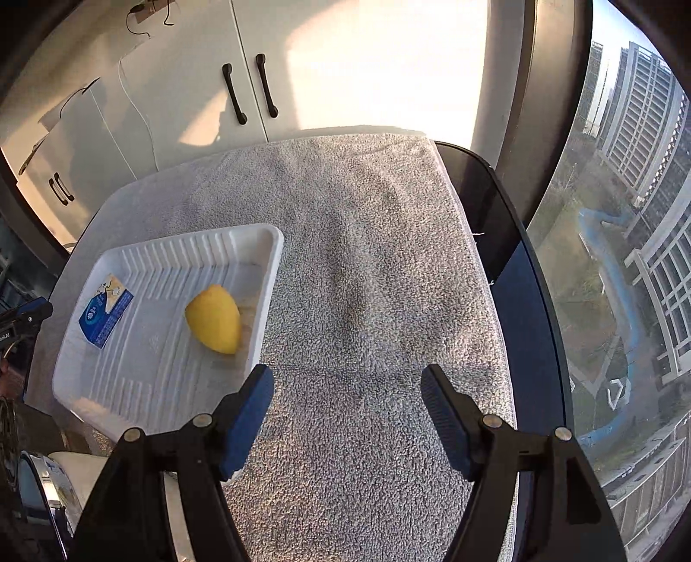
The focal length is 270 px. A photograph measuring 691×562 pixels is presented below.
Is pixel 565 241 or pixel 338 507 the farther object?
pixel 565 241

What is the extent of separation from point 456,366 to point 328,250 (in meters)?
0.139

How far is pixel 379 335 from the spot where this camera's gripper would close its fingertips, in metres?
0.056

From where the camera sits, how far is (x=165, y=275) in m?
0.230

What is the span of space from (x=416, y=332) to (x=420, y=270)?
0.054m

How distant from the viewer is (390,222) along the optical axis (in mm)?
235

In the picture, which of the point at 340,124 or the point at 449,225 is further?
the point at 340,124

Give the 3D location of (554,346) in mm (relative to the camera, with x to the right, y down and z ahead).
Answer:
(170, 38, 165)

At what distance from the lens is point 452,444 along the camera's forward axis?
74 millimetres

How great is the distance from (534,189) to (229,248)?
526 millimetres

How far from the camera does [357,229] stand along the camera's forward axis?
232 millimetres

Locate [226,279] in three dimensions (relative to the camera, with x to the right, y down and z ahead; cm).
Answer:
(-10.6, -1.8, 21.7)

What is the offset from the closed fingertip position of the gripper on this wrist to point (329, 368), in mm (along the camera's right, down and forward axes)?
(-12, 9, 44)

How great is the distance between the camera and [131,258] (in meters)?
0.229

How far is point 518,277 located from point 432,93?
1.170 ft

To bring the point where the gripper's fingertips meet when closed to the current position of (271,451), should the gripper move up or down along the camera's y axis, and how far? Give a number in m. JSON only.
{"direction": "down", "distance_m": 0.060}

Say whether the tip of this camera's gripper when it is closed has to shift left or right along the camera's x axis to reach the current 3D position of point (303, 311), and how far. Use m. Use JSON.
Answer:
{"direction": "left", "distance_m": 0.033}

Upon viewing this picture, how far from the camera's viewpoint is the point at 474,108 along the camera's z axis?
344mm

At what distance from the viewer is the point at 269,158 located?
32.5 centimetres

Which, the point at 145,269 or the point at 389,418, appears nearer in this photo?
the point at 389,418

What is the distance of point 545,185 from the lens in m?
0.366

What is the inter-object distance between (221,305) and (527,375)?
8.79 inches

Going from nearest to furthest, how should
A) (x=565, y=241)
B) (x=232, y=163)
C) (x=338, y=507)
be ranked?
(x=338, y=507)
(x=232, y=163)
(x=565, y=241)

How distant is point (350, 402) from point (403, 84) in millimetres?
463

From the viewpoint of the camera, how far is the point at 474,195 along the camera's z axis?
0.861ft

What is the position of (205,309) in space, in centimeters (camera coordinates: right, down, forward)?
(-9.4, 0.6, 15.9)

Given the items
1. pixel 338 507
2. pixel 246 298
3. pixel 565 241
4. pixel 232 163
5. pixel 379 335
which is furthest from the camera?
pixel 565 241
